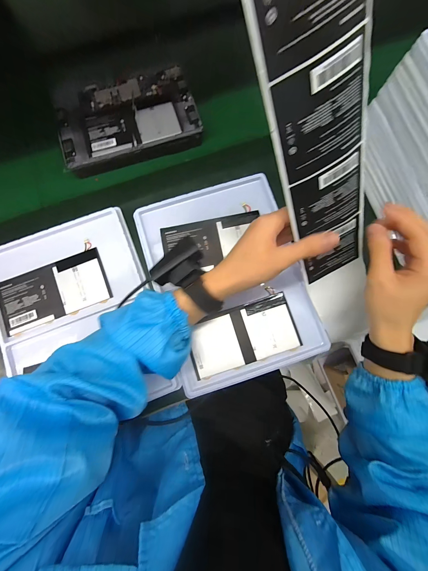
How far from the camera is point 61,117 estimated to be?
41.7 centimetres

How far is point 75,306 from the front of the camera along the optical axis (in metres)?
0.373

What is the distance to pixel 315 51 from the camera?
15.5 cm

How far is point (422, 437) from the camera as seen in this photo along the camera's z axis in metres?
0.267

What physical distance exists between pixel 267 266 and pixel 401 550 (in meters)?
0.303

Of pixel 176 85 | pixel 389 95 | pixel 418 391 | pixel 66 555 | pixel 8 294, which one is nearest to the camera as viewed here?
pixel 66 555

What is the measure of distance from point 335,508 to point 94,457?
340mm

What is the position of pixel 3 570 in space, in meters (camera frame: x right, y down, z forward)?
(-0.137, 0.185, 0.148)

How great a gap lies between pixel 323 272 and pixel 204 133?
34.7cm

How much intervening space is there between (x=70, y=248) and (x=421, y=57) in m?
0.558

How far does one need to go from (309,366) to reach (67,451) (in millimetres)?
1007

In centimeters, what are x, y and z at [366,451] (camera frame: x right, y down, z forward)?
(20.8, 22.6, 31.1)

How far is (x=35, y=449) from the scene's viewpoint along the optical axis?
196 millimetres

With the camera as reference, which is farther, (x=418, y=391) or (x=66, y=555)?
(x=418, y=391)

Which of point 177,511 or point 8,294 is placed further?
point 8,294

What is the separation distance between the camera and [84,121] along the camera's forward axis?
1.385 feet

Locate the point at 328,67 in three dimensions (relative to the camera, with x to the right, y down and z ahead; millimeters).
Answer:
(82, -156, 163)

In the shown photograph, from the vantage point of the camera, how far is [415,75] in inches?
11.63

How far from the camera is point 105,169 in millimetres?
424

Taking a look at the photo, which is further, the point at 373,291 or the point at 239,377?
the point at 239,377

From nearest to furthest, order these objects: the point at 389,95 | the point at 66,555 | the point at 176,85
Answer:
the point at 66,555
the point at 389,95
the point at 176,85

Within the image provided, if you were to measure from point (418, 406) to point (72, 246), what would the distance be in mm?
533

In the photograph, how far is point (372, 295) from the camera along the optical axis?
0.270 metres
